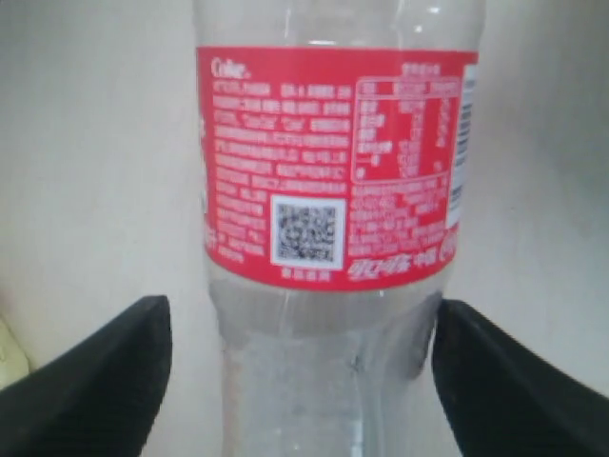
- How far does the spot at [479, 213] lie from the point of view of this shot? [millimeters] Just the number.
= 142
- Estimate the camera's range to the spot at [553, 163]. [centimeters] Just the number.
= 13.4
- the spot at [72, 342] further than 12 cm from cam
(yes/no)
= Yes
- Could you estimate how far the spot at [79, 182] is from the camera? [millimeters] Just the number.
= 164
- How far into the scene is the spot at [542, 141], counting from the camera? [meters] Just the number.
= 0.133
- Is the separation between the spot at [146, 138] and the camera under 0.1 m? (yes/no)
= No
